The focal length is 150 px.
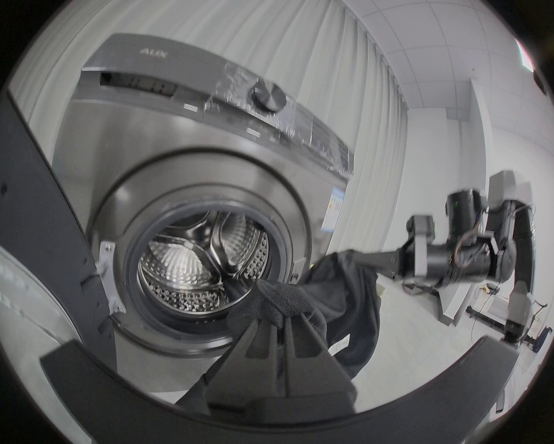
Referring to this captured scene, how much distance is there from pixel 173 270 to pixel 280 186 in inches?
18.49

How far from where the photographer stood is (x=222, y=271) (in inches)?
22.97

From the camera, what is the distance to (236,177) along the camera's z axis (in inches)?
9.04

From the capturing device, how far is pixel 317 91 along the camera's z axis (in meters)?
0.725

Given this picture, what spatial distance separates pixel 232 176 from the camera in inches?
8.86

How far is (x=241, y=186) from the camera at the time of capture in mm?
239

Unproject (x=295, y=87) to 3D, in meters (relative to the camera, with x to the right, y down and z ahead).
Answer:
(0.103, -0.734, 0.646)

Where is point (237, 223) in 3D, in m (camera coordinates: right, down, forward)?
(-0.154, 0.006, 0.584)

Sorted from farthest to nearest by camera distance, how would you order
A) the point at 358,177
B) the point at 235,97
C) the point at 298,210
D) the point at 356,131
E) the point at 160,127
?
the point at 358,177 → the point at 356,131 → the point at 298,210 → the point at 235,97 → the point at 160,127

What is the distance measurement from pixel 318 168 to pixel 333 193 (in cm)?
8.8

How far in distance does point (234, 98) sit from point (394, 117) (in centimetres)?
234.3

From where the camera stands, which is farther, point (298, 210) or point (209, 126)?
point (298, 210)

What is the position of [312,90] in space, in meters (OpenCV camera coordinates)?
(0.218, -0.792, 0.707)

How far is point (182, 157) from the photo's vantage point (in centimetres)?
17.5

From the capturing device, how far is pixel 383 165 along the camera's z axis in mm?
1381

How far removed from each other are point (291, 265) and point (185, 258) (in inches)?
15.32

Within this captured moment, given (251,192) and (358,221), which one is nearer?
(251,192)

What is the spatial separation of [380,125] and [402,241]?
1.668 metres

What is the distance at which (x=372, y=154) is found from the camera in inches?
47.31

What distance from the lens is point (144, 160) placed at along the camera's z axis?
0.477 ft

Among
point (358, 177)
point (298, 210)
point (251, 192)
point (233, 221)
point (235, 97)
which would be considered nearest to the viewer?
point (235, 97)

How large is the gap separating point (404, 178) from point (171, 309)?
2.868 metres

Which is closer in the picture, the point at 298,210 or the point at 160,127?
the point at 160,127
